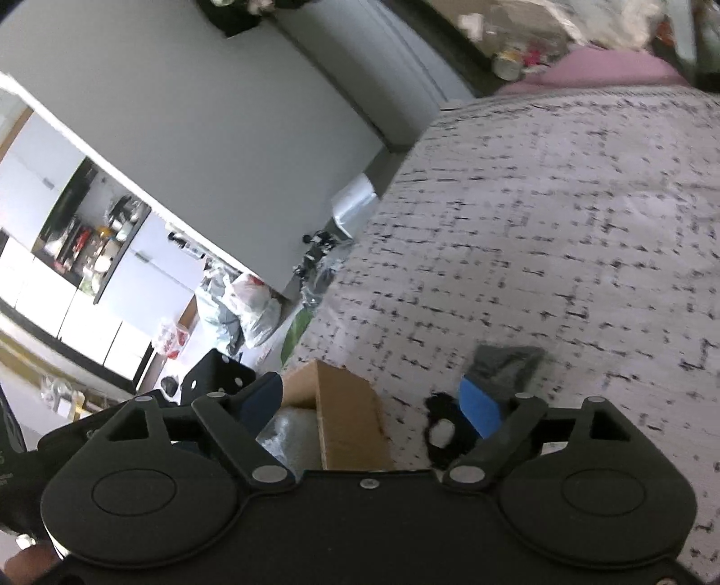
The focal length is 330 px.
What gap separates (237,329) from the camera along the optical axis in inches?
63.29

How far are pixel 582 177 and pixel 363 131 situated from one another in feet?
4.680

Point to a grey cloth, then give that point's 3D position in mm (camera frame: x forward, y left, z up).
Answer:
(503,362), at (272, -116, -56)

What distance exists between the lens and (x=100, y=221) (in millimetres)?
2050

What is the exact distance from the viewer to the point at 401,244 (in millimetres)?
468

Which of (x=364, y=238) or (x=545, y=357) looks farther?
(x=364, y=238)

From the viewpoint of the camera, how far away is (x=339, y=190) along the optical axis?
1529mm

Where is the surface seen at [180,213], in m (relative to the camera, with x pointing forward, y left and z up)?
(1.124, 0.733, 0.326)

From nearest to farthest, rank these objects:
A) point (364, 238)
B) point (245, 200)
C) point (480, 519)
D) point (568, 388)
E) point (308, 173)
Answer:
point (480, 519), point (568, 388), point (364, 238), point (245, 200), point (308, 173)

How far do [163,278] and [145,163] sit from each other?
1399 millimetres

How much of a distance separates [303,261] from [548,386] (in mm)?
1233

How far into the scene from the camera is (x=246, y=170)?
124.5cm

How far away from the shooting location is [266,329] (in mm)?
1452

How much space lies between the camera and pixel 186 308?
90.36 inches

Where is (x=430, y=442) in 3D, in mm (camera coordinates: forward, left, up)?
(284, -55, -132)

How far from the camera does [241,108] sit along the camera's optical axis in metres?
1.154

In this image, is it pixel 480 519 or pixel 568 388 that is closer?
pixel 480 519

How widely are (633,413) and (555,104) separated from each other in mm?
429
